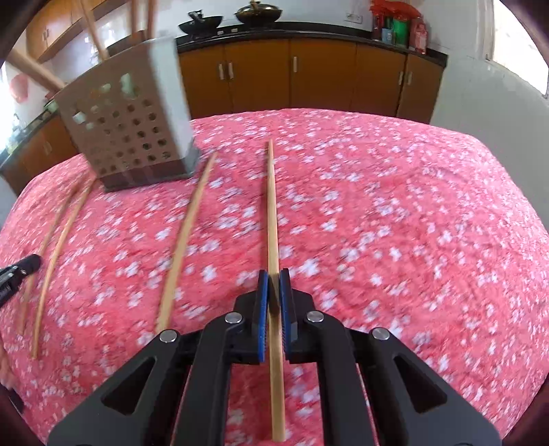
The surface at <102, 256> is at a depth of 14 cm.
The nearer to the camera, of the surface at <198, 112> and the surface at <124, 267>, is the surface at <124, 267>.
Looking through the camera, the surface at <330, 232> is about 15 cm away.
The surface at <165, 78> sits 13 cm from the camera.
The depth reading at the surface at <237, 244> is 15 cm.
